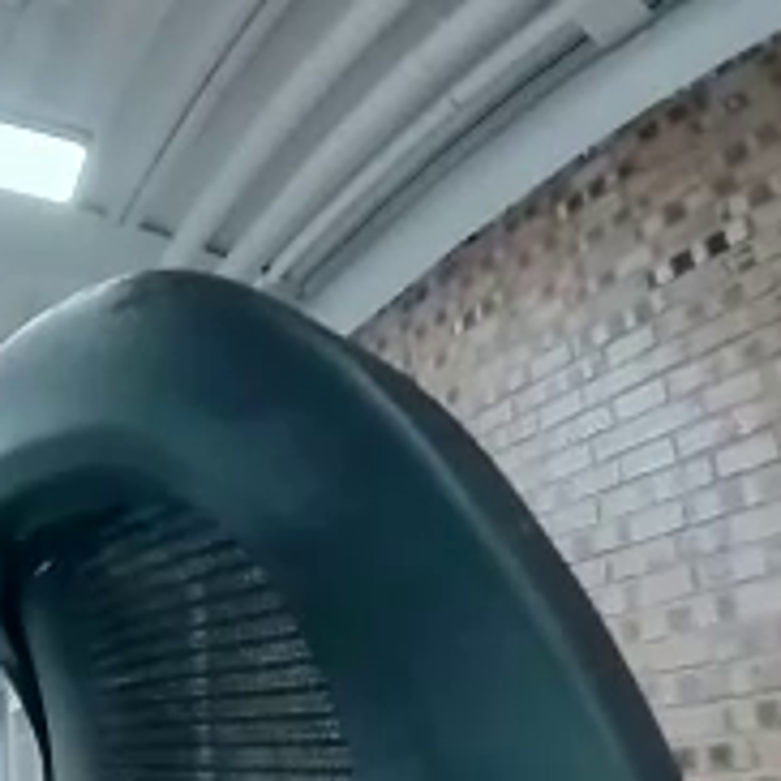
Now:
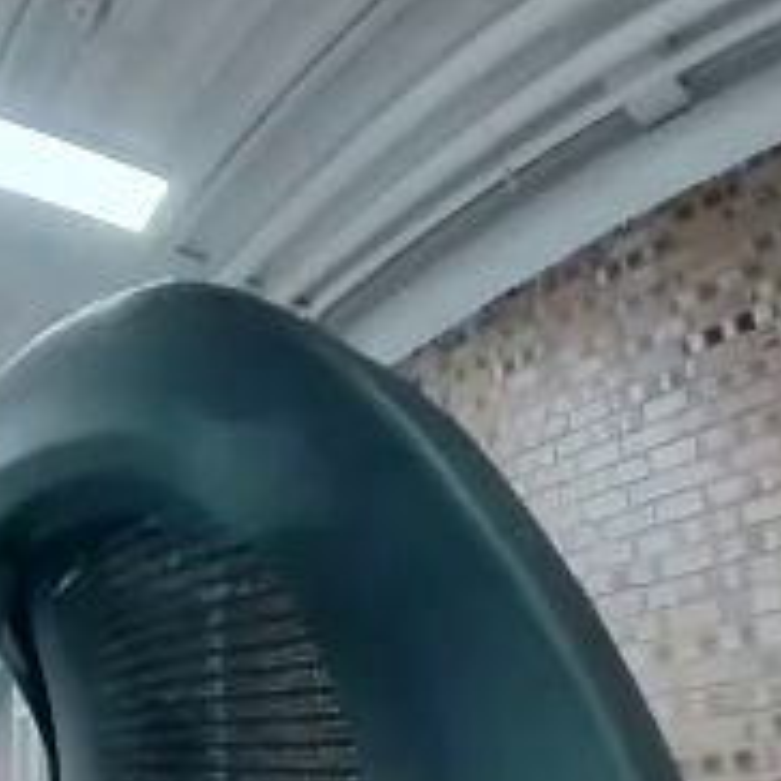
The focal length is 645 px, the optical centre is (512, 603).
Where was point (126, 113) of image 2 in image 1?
[68, 88]
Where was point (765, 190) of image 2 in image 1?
[736, 97]
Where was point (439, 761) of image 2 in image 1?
on the gripper
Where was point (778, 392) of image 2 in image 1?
[757, 320]
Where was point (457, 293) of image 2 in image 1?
[417, 246]
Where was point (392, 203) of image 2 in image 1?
[334, 152]
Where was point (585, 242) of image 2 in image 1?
[547, 176]
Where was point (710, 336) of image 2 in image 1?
[678, 264]
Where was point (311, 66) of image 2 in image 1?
[248, 20]
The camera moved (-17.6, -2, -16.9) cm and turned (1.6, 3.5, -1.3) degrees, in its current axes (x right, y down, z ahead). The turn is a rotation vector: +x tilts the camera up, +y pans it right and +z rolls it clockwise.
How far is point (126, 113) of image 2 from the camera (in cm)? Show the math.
Same point in image 1: (68, 88)
Lens distortion: too large to triangulate
Estimated depth ≈ 147.0 cm
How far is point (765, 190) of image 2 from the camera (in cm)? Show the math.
Same point in image 1: (736, 97)
Lens distortion: too large to triangulate
Estimated depth ≈ 127.1 cm
